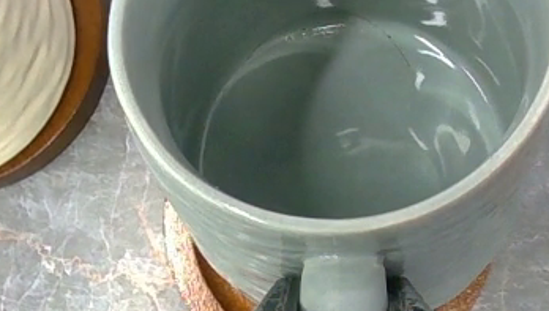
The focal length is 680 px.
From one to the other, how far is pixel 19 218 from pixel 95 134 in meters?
0.040

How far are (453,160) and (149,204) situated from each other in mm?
116

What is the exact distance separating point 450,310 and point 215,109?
0.099 metres

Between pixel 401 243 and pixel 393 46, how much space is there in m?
0.074

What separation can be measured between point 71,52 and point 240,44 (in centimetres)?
8.2

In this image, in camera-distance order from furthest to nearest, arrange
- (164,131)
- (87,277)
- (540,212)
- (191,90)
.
(87,277) → (540,212) → (191,90) → (164,131)

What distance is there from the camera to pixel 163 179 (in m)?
0.134

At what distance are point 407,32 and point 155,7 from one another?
2.66 inches

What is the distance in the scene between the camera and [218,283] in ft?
0.733

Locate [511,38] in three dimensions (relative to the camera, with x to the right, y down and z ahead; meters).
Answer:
(0.054, -0.026, 0.151)

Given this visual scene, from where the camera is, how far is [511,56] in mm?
153

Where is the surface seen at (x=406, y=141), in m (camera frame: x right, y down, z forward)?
(0.035, -0.004, 0.179)

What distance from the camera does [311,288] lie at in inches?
4.90

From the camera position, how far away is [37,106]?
231 mm

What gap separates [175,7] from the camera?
0.158m

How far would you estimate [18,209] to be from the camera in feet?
0.823

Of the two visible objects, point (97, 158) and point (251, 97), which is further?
point (97, 158)

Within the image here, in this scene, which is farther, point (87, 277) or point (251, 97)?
point (87, 277)

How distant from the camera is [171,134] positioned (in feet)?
0.505

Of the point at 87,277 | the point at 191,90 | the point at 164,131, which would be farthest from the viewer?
the point at 87,277

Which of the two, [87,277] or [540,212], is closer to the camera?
[540,212]

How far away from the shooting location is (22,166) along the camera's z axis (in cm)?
24.3

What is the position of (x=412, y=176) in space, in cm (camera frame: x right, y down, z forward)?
(3.6, 0.5, 17.6)
